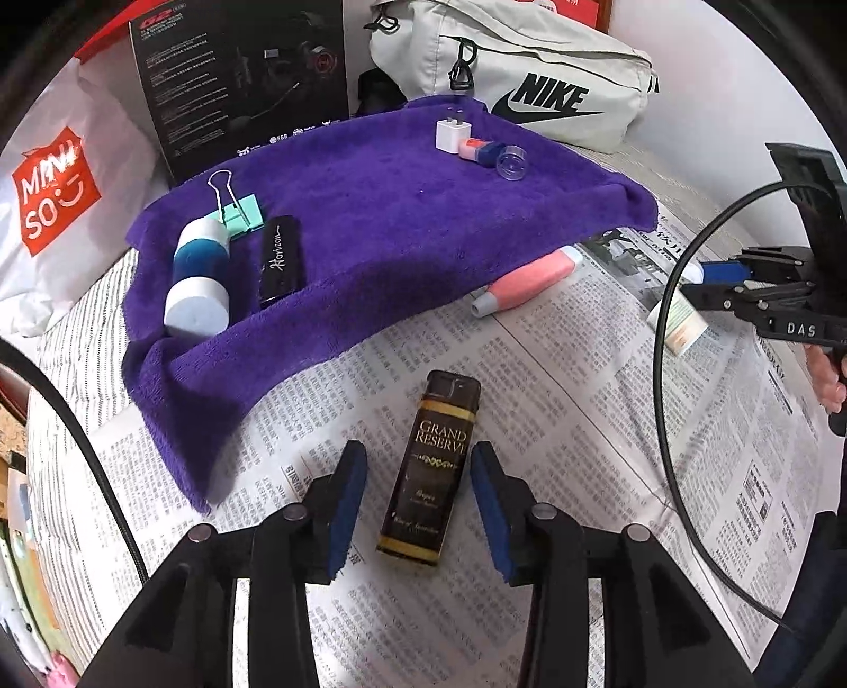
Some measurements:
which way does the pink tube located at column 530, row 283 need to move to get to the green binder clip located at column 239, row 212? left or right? left
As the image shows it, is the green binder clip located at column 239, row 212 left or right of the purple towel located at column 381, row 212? left
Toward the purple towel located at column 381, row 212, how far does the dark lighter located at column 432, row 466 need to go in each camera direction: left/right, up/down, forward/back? left by 2.9 cm, up by 14.0 cm, forward by 8.4 cm
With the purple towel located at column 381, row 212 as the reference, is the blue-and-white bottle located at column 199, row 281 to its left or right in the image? left
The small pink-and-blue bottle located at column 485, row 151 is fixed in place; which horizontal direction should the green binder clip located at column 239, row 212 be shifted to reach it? right
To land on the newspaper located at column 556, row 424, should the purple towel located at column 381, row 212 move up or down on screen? down
